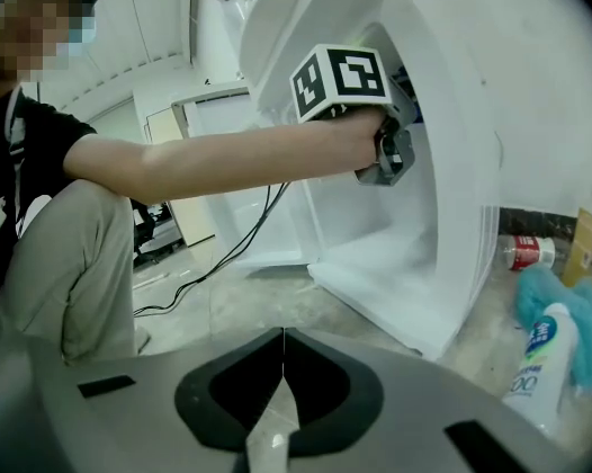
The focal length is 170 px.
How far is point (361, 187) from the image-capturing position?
1.170 feet

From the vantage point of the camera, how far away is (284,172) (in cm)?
16.3

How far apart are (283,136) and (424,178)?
0.27m

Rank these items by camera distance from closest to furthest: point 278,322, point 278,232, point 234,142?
point 234,142, point 278,322, point 278,232

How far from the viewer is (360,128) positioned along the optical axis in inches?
6.01

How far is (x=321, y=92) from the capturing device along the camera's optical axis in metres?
0.14

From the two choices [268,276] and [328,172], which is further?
[268,276]

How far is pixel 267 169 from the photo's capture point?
6.20 inches

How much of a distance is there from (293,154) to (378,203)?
0.931ft

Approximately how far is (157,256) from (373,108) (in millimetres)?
2385

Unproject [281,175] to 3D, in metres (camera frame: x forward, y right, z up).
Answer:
(0.165, -0.013, 0.061)

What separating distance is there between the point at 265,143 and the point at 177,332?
466mm

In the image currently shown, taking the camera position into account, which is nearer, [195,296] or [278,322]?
[278,322]

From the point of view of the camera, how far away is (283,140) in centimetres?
14.8

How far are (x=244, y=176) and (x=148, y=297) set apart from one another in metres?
0.88

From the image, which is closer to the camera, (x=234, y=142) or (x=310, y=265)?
(x=234, y=142)

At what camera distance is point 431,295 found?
0.17 m

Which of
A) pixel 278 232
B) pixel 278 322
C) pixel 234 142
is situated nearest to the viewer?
pixel 234 142

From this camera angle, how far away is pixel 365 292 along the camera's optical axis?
0.25m

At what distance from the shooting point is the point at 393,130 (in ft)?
0.52

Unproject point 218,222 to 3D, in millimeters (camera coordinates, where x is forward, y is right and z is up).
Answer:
(480, -231, 45)

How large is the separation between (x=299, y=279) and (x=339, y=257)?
134mm

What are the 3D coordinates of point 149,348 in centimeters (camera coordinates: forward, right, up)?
(28.4, -36.5, -28.0)
